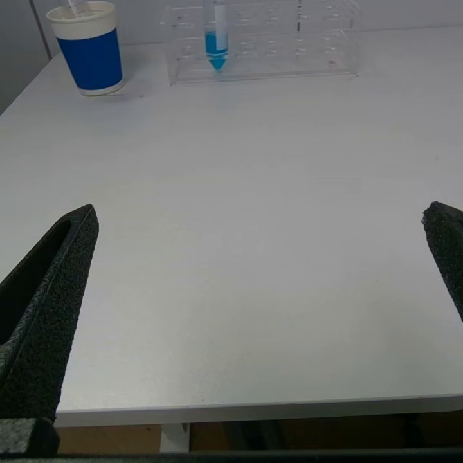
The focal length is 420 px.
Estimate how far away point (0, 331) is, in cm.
8.1
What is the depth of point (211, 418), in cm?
22.0
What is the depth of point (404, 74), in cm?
51.1
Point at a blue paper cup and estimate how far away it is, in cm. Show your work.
Position in the image: (87, 34)
Endpoints: (63, 54), (118, 43)
Size in the image = √((118 − 63)² + (54 − 43)²) = 56 px
Physical size ≈ 6.5 cm
Distance = focal length × physical size / size in the image = 420 × 6.5 / 56 = 48.8 cm
